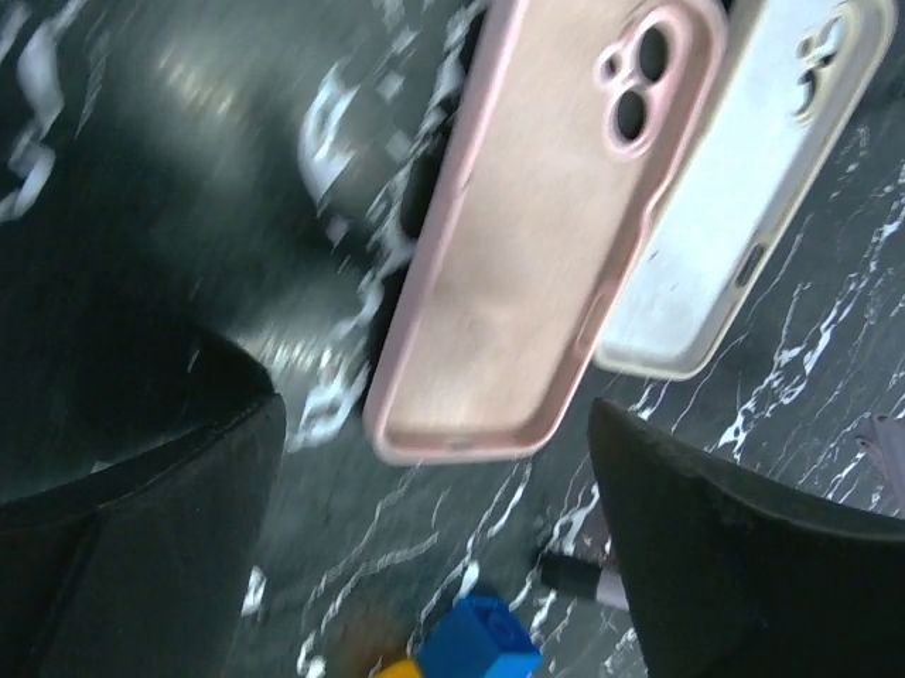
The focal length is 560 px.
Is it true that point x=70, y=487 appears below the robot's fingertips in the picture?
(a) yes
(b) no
(a) yes
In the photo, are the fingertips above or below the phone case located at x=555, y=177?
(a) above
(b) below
(b) below
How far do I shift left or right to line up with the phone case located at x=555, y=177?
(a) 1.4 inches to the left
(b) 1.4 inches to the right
(b) 1.4 inches to the right
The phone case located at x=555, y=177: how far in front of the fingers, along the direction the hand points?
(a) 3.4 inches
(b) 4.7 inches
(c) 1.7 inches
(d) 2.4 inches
(d) 2.4 inches
